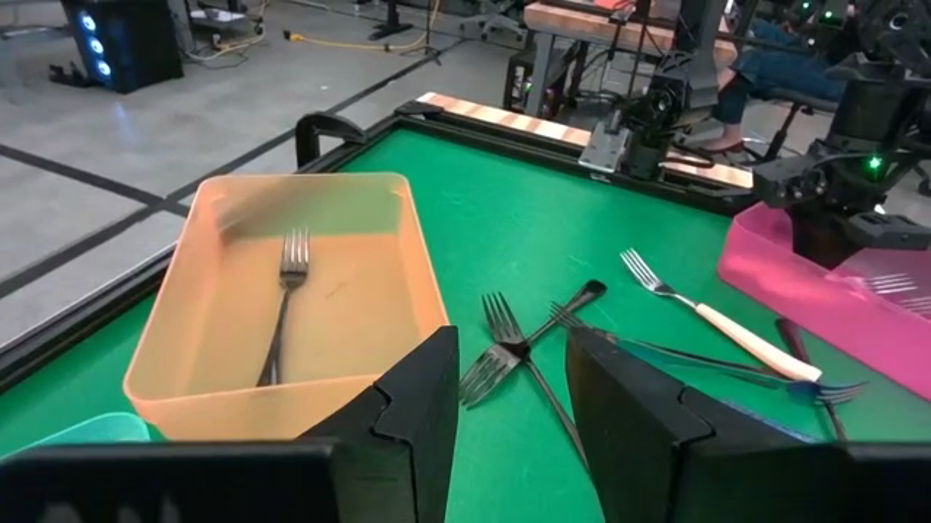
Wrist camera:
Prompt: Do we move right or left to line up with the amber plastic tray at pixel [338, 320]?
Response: left

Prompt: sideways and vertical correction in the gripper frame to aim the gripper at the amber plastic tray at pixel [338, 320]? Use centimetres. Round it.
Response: left: 12 centimetres, down: 12 centimetres

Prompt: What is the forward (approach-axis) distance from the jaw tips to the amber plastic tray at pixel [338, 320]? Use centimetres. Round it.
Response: 26 centimetres

